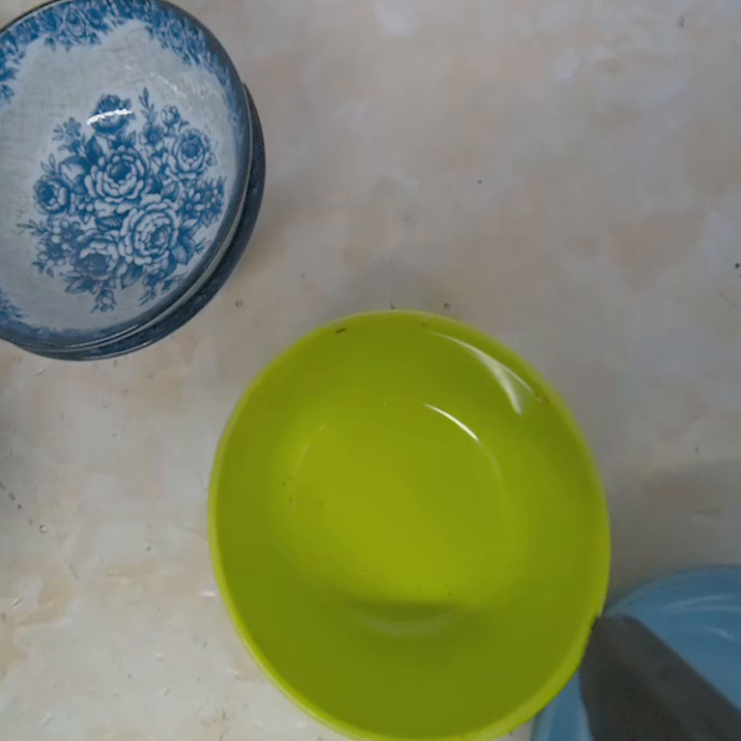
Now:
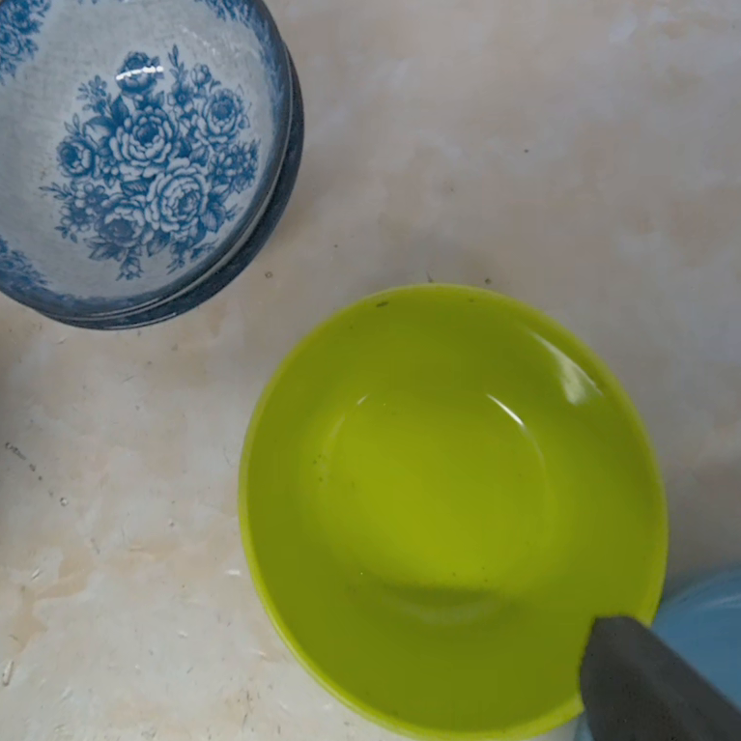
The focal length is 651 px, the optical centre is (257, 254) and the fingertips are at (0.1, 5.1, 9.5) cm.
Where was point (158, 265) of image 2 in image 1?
[131, 296]
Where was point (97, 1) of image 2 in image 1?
[69, 48]
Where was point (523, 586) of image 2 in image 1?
[484, 598]
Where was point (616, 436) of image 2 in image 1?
[563, 452]
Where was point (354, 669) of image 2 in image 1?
[323, 684]
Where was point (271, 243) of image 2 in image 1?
[238, 274]
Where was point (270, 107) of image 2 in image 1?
[234, 146]
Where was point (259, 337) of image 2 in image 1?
[230, 364]
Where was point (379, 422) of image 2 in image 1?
[344, 443]
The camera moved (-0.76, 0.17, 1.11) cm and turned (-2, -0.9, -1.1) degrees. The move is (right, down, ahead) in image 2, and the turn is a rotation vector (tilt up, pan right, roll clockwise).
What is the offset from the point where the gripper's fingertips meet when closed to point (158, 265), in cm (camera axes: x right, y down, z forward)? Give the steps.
Match in image 1: (131, 296)
Lens distortion: small
Without the rotation = (131, 296) rotated by (2, 0.9, 1.1) degrees = (141, 271)
Parallax in x = 141 - 158 = -17 px
Pixels from centre = 141 - 257 = -116 px
Depth = (focal length × move right - pixels from centre × move ahead) / parallax = (651 × (-0.76) - (-116) × 1.11) / (-17) = (-494.76 - (-128.76)) / (-17) = -366 / (-17) = 21.5 cm
Right of the camera = (x - centre x) × depth / focal length = (158 - 257) × 21.5 / 651 = -3.3 cm
Down from the camera = (y - centre y) × depth / focal length = (265 - 254) × 21.5 / 651 = 0.4 cm
Offset = (right, down, depth) - fingertips = (-3.3, 0.4, 21.5) - (0.1, 5.1, 9.5) = (-3.4, -4.7, 12.0) cm
Would closing now pinch that exact spot? no
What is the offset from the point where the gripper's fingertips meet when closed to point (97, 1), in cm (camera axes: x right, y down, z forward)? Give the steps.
Match in image 1: (69, 48)
Lens distortion: small, but non-square pixels can throw off triangulation
Depth by eye ≈ 21.6 cm
Right of the camera ≈ -5.3 cm
Down from the camera ≈ -7.8 cm
Offset = (right, down, depth) - fingertips = (-5.3, -7.8, 21.6) - (0.1, 5.1, 9.5) = (-5.4, -12.9, 12.1) cm
Would closing now pinch that exact spot? no
